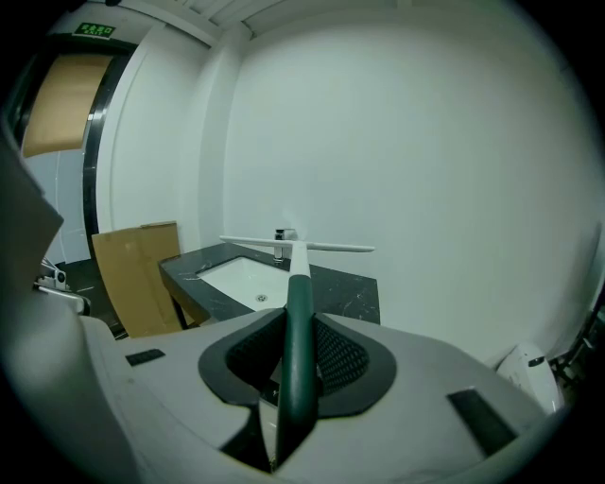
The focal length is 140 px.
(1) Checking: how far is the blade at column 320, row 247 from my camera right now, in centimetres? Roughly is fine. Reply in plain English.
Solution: The blade at column 320, row 247 has a depth from the camera of 20 centimetres.
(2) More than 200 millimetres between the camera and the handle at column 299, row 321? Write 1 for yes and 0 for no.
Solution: 0
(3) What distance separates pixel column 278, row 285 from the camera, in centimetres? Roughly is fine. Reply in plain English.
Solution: The distance between the lens and pixel column 278, row 285 is 65 centimetres.
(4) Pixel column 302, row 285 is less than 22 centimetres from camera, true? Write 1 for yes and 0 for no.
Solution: 1
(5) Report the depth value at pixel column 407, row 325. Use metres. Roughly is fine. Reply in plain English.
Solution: The distance between the lens and pixel column 407, row 325 is 0.56 metres.
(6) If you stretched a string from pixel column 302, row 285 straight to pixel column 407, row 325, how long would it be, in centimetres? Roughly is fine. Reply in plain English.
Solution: The real-world distance between pixel column 302, row 285 and pixel column 407, row 325 is approximately 80 centimetres.
